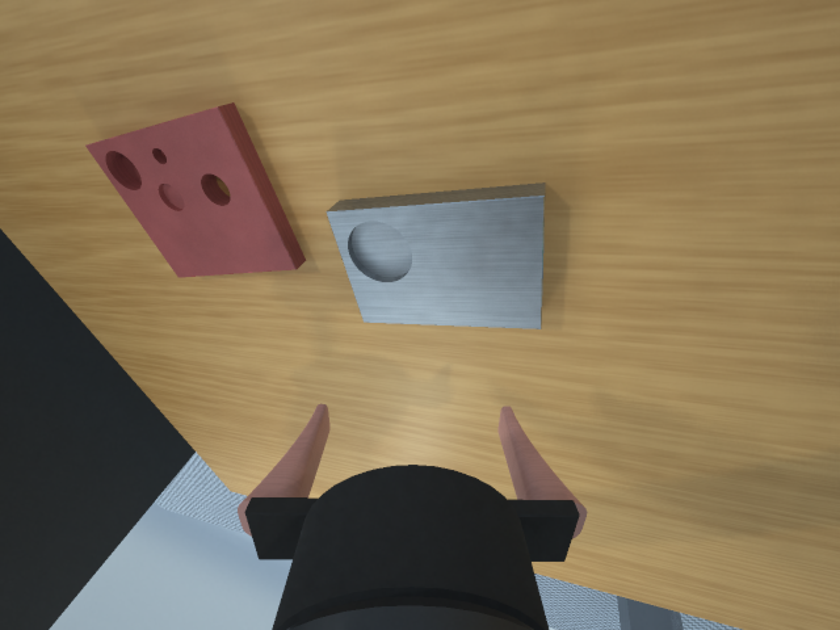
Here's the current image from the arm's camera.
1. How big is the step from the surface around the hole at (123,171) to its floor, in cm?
1.0 cm
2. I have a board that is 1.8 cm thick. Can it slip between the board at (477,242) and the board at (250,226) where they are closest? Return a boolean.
true
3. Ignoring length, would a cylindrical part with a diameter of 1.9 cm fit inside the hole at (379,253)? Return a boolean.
true
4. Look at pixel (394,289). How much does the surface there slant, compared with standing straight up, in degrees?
89 degrees
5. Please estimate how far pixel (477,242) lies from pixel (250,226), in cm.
13.4 cm
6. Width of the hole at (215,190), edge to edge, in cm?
1.8 cm
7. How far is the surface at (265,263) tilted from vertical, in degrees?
90 degrees
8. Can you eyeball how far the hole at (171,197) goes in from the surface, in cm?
0.4 cm
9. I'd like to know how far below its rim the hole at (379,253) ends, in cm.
0.5 cm
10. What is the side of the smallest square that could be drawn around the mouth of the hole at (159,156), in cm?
0.9 cm
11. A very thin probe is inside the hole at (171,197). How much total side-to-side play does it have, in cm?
1.7 cm
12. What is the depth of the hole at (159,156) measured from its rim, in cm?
0.6 cm
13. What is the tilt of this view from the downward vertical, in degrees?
42 degrees
